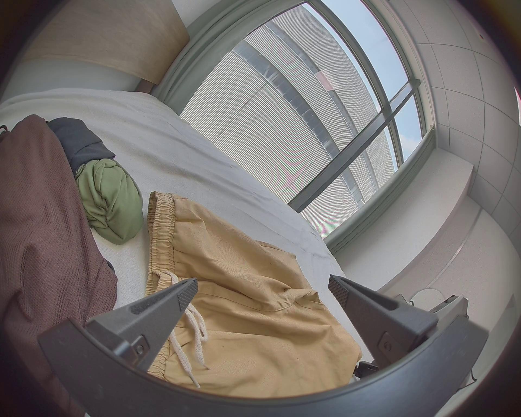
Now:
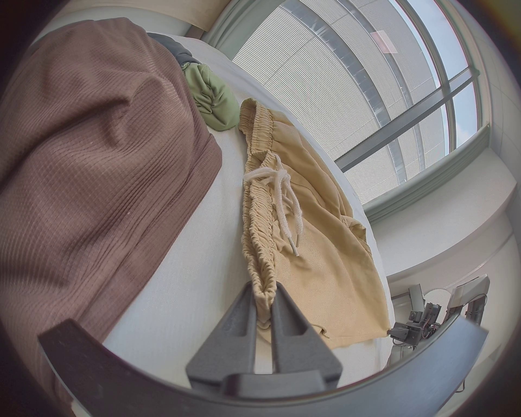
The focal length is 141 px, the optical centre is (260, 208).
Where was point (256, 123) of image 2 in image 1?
[154, 230]
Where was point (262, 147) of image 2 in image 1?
[163, 260]
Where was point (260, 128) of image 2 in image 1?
[159, 237]
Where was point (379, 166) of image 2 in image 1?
[336, 196]
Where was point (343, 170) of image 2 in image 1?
[299, 210]
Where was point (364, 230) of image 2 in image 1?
[315, 293]
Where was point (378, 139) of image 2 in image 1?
[330, 172]
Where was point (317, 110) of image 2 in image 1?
[268, 154]
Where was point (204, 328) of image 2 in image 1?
out of view
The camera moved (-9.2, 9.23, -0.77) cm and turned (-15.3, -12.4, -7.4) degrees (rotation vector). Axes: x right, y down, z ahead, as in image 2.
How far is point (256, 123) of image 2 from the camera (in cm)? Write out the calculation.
In image 1: (154, 230)
Lens distortion: too large to triangulate
Depth by eye ≈ 18.3 cm
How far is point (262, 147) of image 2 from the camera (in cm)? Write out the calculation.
In image 1: (163, 260)
Lens distortion: too large to triangulate
Depth by eye ≈ 18.5 cm
